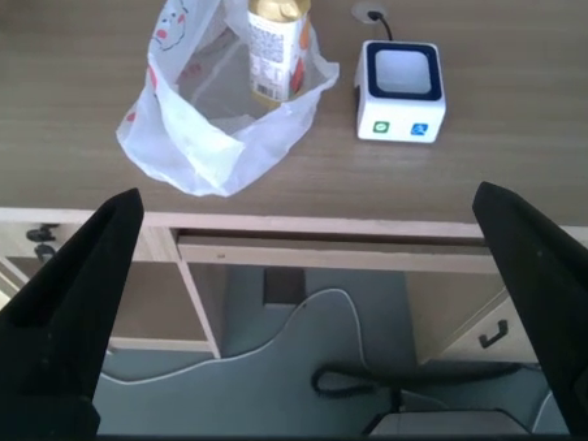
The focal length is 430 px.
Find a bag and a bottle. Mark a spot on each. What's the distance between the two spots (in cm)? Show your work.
Bag: at (204, 139), depth ≈ 41.2 cm
Bottle: at (285, 55), depth ≈ 48.5 cm
Offset in the image plane ≈ 13.7 cm
Depth offset = 48.5 − 41.2 = 7.3 cm
Total distance = √(offset in the image plane² + depth offset²) = √(13.7² + 7.3²) = 15.5 cm
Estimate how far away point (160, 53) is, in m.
0.440
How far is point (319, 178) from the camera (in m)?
0.492
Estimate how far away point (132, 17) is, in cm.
66.8
